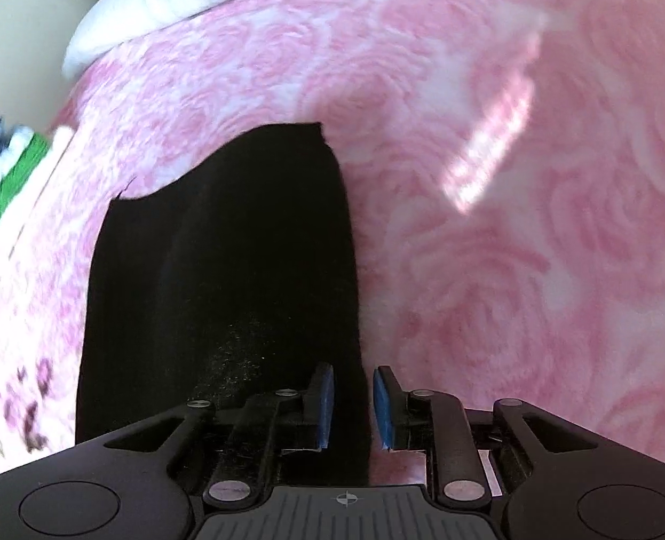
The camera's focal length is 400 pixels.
### distance the surface at (172, 21) and the surface at (653, 291)
(Unit: meters) Roughly is fine. Tell me briefly.
About 0.80 m.

### Give me the direct distance from the surface at (438, 184) to the surface at (521, 173). (Unit: meters) Roughly is fine. Tell me briefly.
The distance is about 0.06 m.

### Of the surface at (620, 60) and the surface at (172, 21), which lies nearer to the camera? Tell me briefly.
The surface at (620, 60).

### Which one's nearer, the surface at (70, 55) or the surface at (360, 243)? Tell me briefly.
The surface at (360, 243) is the nearer one.

### Determine whether the surface at (438, 184) is positioned farther from the camera than the surface at (653, 291).
Yes

### Using depth, how far is the surface at (70, 55) from the surface at (360, 243) in meters? Roughly is fine. Tell me briefly.
0.96 m or so.

